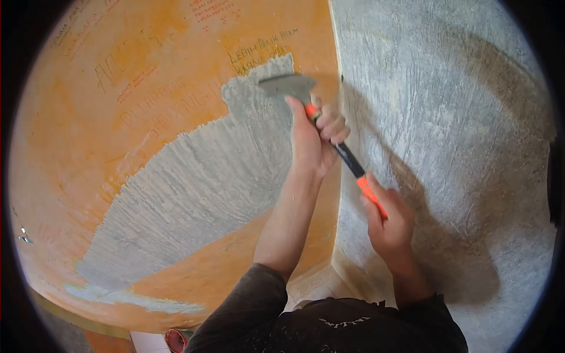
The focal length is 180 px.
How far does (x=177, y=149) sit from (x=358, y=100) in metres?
0.339

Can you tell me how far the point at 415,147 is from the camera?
237 mm

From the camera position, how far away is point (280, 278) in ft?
1.036

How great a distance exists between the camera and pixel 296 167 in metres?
0.267

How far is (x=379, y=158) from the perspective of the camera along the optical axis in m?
0.341

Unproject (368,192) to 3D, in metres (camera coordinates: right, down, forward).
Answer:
(0.128, 0.015, 0.259)

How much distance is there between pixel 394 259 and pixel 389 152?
197 mm

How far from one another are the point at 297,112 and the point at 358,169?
0.126m

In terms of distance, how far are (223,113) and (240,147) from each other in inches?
2.95

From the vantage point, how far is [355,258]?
845mm

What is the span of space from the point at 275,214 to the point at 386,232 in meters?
0.186

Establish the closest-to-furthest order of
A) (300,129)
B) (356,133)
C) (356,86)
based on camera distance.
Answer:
(300,129), (356,86), (356,133)

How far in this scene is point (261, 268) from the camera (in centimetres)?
32.5

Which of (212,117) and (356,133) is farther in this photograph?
(356,133)

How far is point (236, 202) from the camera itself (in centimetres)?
41.0

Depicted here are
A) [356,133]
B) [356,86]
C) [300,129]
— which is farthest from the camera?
[356,133]

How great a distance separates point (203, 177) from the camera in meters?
0.319

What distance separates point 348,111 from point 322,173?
0.173 metres

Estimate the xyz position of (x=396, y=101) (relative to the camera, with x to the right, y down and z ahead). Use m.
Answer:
(0.173, -0.126, 0.223)

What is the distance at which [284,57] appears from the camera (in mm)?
241

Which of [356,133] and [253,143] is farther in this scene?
[356,133]

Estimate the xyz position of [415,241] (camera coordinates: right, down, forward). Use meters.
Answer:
(0.301, 0.138, 0.323)

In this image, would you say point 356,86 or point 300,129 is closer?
point 300,129
